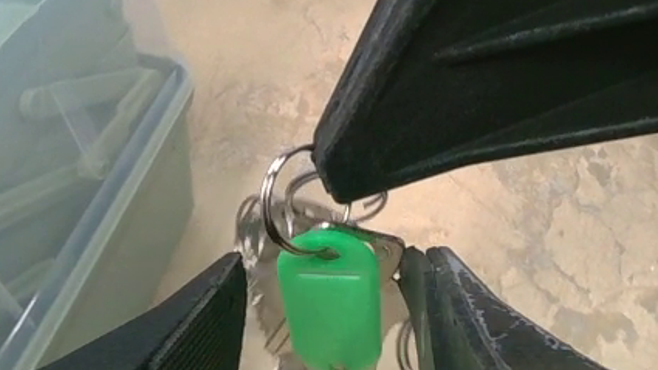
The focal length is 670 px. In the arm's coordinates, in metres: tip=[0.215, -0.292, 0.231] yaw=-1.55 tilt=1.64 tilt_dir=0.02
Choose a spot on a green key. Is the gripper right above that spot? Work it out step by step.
Green key: pixel (329, 271)
Spot straight below the gripper: (338, 258)
Error right in the picture ≈ -0.002 m
Error up in the picture ≈ -0.005 m
Picture right, in the arm's axes = (cos(yaw), sin(yaw)) = (cos(-1.55), sin(-1.55)) = (0.021, -1.000)
Picture up, in the arm's axes = (-sin(yaw), cos(yaw)) = (1.000, 0.021)
Move = error right × picture right + error up × picture up = -0.002 × (0.021, -1.000) + (-0.005) × (1.000, 0.021) = (-0.005, 0.002) m
New position = tip + move = (0.215, -0.292) + (-0.005, 0.002) = (0.210, -0.290) m
Length of the move = √((-0.005)² + 0.002²) = 0.005 m
Lined up (within 0.02 m)? 0.005 < 0.02, so yes
